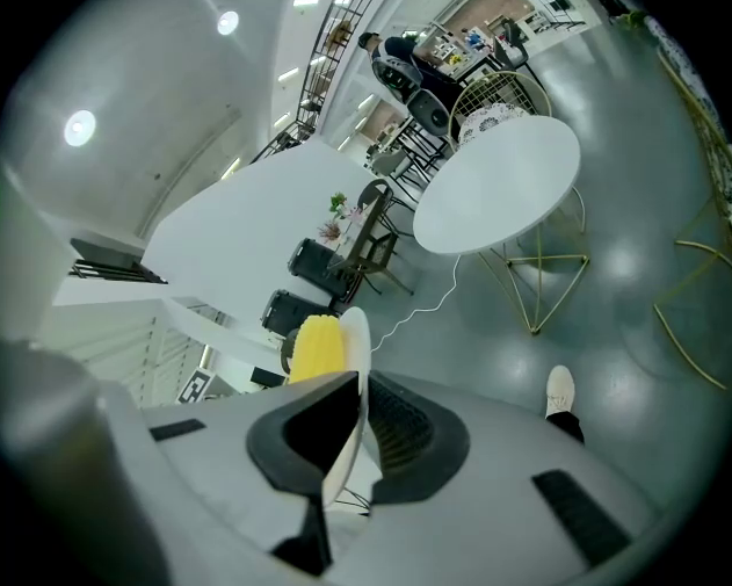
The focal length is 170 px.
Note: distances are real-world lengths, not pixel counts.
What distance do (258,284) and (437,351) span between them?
2782 millimetres

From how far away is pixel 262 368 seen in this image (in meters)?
1.968

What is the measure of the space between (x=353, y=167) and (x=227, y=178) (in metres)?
2.511

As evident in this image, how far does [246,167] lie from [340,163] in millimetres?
1897

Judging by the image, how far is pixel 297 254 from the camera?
90.54 inches

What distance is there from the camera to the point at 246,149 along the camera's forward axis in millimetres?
4234

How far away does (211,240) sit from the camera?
2.344 meters

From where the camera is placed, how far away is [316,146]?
3.081 m

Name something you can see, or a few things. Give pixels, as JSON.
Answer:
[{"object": "plate", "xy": [353, 346]}]

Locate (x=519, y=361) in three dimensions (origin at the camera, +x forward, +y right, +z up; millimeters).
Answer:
(604, 675, -306)

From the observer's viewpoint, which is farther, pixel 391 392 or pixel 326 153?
pixel 326 153

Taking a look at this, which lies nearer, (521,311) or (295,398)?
(295,398)

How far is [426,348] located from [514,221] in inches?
39.86

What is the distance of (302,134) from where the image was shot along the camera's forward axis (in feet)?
14.230

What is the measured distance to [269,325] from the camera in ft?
7.159

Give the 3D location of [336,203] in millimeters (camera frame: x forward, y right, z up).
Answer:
(1487, -265, 813)

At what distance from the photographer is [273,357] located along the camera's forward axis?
7.027 feet
